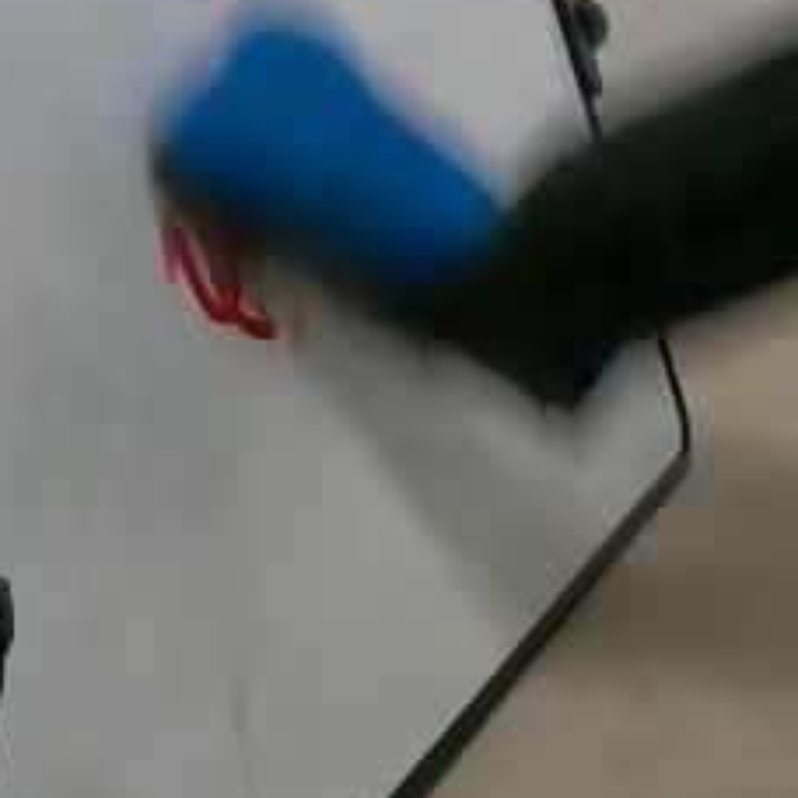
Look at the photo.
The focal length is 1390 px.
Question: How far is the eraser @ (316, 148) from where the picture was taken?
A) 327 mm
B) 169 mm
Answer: B

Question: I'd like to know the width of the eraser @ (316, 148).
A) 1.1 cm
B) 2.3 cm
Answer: B

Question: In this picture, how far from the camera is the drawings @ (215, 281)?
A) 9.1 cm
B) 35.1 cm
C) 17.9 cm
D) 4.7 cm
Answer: C

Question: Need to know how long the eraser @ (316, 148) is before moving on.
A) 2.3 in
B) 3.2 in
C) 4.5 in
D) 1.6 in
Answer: D

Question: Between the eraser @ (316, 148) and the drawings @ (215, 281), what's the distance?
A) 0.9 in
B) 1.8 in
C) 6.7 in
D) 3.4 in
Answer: A

